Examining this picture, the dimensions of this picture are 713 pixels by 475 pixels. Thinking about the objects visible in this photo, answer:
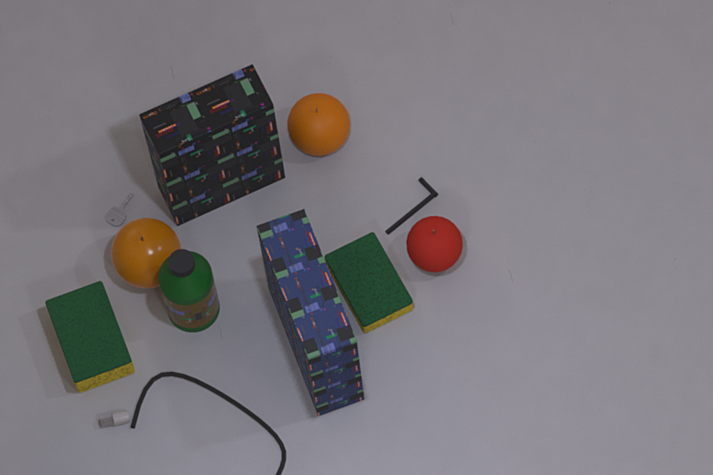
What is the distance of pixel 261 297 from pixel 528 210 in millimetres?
338

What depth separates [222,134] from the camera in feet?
11.211

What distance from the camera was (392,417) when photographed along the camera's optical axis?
136.57 inches

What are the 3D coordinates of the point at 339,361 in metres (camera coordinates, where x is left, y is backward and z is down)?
(0.019, -3.341, 0.140)

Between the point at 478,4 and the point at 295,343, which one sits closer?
the point at 295,343

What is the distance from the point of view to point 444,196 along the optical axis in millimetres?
3578

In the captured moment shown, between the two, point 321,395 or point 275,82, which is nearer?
point 321,395

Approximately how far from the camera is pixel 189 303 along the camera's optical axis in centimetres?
343.8

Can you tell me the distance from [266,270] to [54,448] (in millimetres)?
325

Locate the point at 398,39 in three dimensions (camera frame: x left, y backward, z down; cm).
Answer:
(-5.2, -366.4, -24.5)

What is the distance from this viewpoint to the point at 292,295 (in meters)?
3.328

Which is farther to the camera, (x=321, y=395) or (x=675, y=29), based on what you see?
(x=675, y=29)

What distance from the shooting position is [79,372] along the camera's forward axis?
3.466 metres

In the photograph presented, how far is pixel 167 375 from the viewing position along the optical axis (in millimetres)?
3498

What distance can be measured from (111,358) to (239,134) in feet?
0.996

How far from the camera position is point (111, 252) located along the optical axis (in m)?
3.520

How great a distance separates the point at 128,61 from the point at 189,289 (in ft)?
1.259

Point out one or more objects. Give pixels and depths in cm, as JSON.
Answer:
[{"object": "bottle", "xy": [189, 291], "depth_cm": 342.3}, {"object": "box", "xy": [311, 312], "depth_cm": 331.9}]
